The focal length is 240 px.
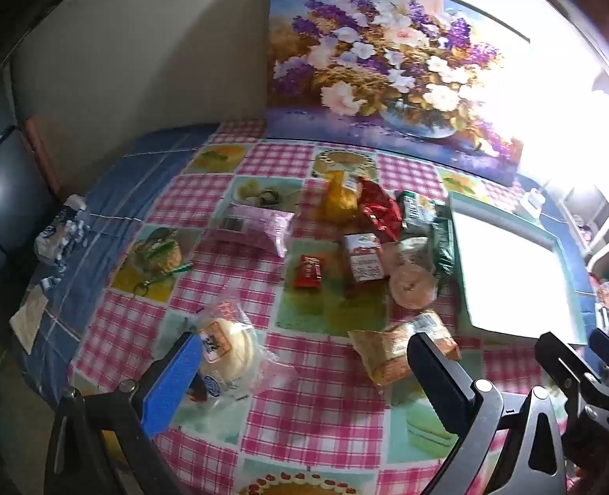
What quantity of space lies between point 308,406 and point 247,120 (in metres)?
0.62

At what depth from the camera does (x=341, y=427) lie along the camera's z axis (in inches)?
6.59

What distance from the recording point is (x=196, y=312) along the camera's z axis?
0.24m

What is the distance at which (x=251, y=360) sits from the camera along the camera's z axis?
191mm

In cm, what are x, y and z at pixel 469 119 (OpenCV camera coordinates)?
(34.2, -27.6, 36.6)

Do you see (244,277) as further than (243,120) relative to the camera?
No

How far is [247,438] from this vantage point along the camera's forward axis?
0.518 feet

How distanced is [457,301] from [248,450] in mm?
276

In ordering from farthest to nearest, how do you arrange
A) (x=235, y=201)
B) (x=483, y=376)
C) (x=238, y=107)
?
(x=238, y=107) > (x=235, y=201) > (x=483, y=376)

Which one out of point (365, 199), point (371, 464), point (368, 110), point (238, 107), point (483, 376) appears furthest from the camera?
point (238, 107)

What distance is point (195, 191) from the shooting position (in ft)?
1.23

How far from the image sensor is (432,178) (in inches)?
15.85

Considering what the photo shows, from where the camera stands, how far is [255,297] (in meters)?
0.26

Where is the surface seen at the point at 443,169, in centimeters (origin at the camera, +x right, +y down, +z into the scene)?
(29.2, -17.0, 43.0)

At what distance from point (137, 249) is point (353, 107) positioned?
0.46 m

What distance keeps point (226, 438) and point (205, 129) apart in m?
0.65

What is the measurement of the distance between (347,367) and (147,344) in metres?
0.22

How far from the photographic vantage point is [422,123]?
403 millimetres

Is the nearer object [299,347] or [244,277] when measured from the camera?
[299,347]

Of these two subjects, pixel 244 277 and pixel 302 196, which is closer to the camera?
pixel 244 277

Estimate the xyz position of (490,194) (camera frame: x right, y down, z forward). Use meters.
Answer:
(0.392, -0.121, 0.391)

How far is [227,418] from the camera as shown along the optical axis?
0.557 feet

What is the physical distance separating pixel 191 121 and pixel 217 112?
93mm
